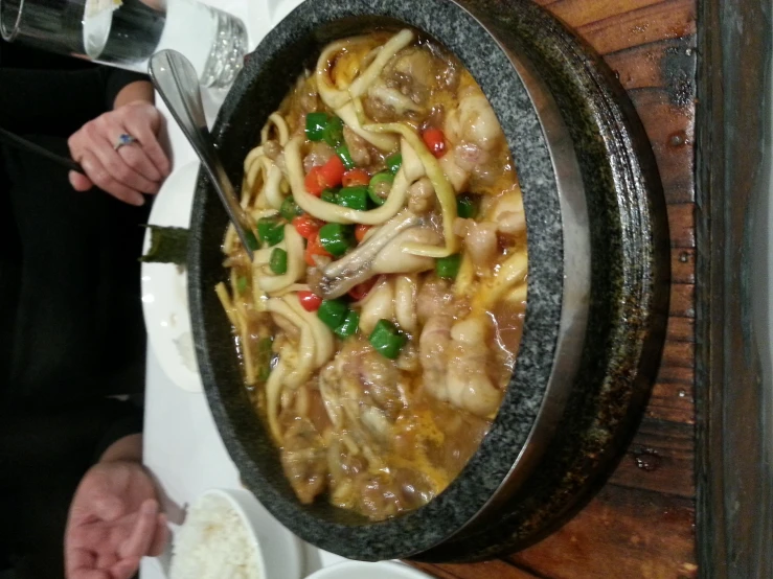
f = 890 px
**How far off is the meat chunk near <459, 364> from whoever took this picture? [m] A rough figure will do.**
0.44

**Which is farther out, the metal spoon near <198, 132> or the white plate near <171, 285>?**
white plate

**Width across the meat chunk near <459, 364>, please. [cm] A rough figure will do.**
3

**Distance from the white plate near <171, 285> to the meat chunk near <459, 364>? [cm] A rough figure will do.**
33

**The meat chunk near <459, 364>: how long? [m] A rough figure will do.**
0.05

